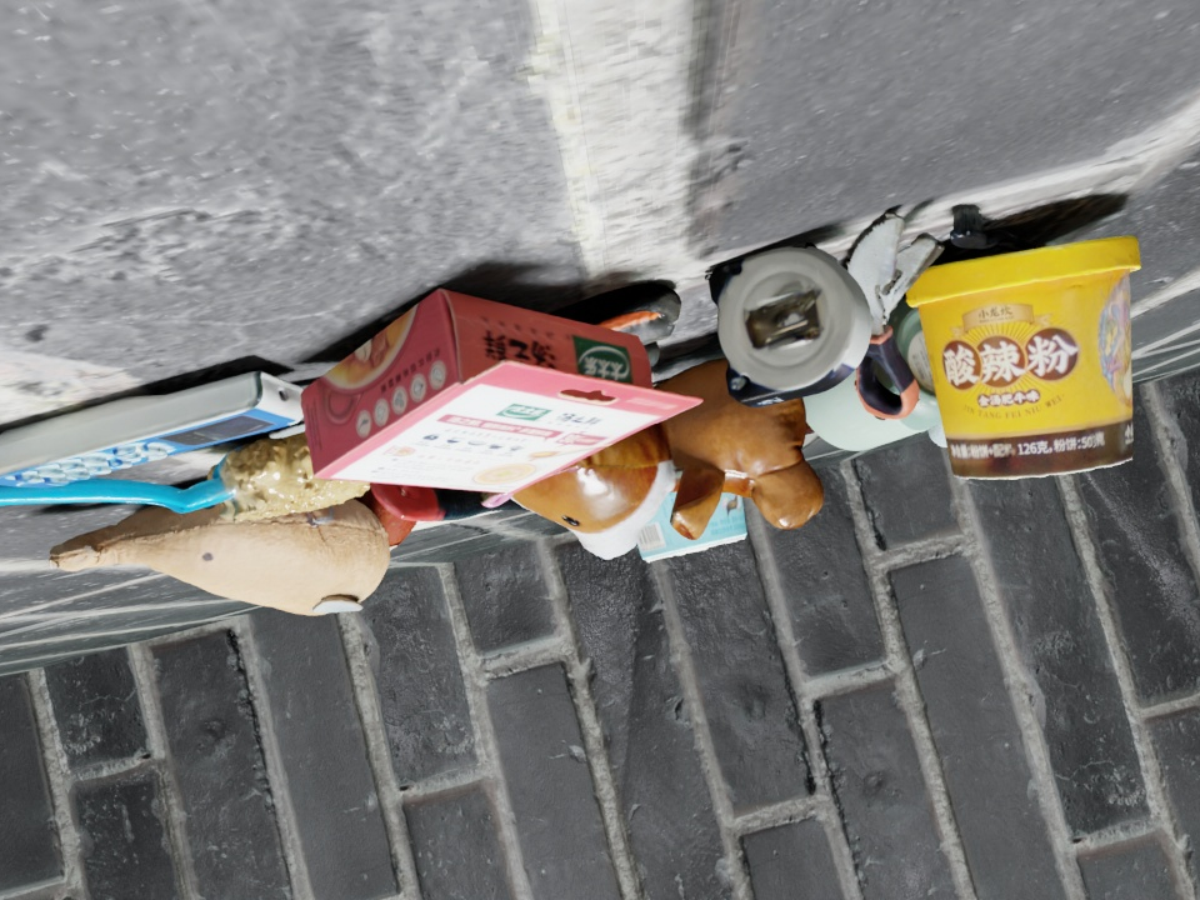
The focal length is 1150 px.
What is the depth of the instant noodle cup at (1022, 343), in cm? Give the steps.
Edge pixels: (1022, 251), (1022, 478)
Actual size across the line of sight ≈ 12.1 cm
Apparent size = 478 − 251 = 227 px
Depth = focal length × actual size / apparent size = 1150 × 12.1 / 227 = 61.3 cm
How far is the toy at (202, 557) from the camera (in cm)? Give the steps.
Edge pixels: (50, 560), (391, 547)
Actual size across the line of sight ≈ 22.4 cm
Apparent size = √((391 − 50)² + (560 − 547)²) = 341 px
Depth = focal length × actual size / apparent size = 1150 × 22.4 / 341 = 75.5 cm
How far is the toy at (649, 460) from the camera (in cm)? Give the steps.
Edge pixels: (514, 495), (801, 447)
Actual size across the line of sight ≈ 17.3 cm
Apparent size = √((801 − 514)² + (495 − 447)²) = 291 px
Depth = focal length × actual size / apparent size = 1150 × 17.3 / 291 = 68.4 cm
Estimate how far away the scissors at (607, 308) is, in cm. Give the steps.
Edge pixels: (286, 381), (683, 306)
Actual size across the line of sight ≈ 20.0 cm
Apparent size = √((683 − 286)² + (381 − 306)²) = 404 px
Depth = focal length × actual size / apparent size = 1150 × 20.0 / 404 = 56.9 cm
